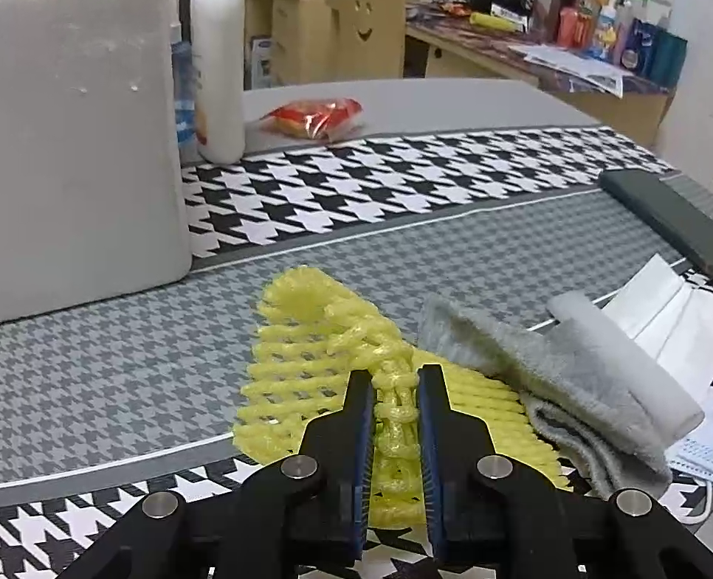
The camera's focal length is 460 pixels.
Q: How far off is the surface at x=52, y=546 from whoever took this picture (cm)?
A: 12.0
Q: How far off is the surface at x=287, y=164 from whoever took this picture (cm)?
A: 33.5
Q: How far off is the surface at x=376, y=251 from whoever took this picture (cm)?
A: 26.3
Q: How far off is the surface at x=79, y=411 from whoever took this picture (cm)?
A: 16.6
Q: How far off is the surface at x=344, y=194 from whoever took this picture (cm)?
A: 30.7
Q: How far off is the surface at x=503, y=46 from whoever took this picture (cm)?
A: 82.5
